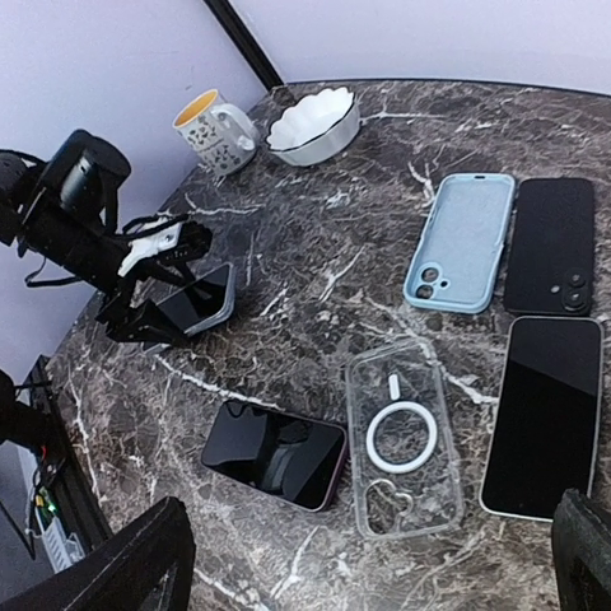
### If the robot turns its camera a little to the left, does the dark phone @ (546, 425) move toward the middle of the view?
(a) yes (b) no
(b)

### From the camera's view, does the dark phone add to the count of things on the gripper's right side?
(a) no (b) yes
(b)

